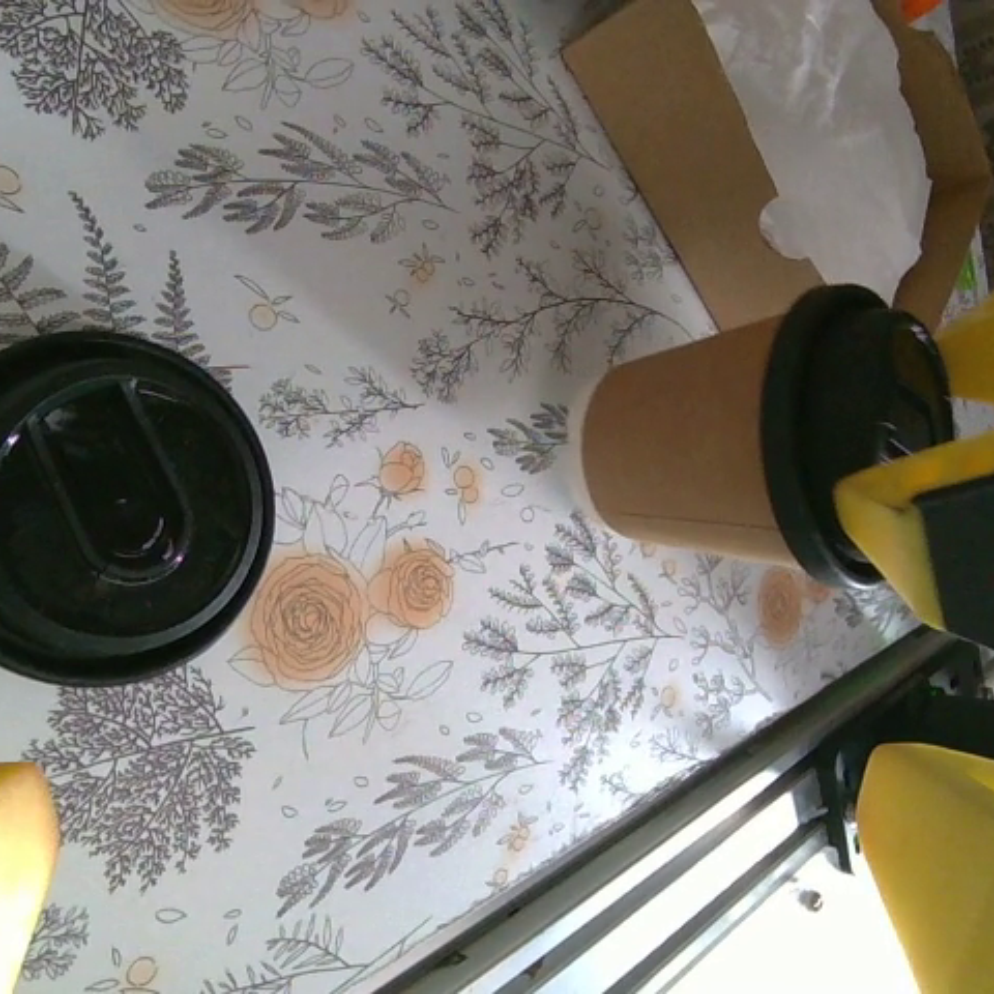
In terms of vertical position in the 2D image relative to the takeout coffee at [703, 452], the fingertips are further down.
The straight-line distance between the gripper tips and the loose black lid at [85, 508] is 13.0 centimeters.
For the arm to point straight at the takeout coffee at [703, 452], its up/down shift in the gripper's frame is 2.1 centimeters down.
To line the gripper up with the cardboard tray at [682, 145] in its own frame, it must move 5.8 centimeters up.
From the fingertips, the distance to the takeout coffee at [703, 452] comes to 17.3 centimeters.
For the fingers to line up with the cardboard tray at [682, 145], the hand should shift 9.5 centimeters right.
